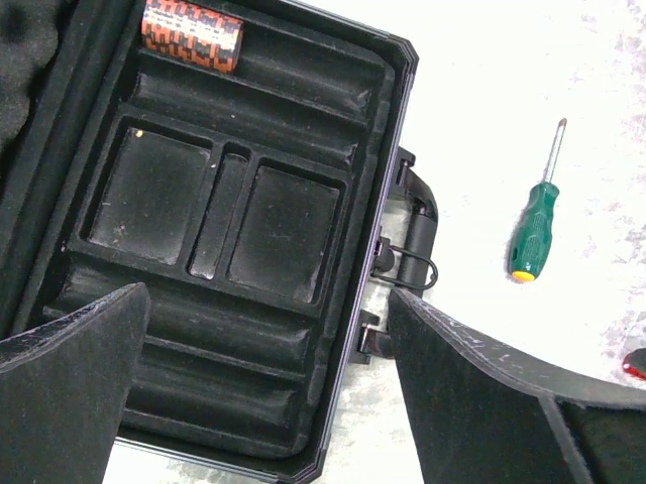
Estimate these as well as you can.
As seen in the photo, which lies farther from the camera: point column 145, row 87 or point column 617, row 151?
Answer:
point column 617, row 151
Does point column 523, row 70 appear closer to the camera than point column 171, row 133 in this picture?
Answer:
no
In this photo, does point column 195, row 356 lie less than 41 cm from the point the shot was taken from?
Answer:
yes
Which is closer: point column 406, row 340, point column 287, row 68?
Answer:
point column 406, row 340
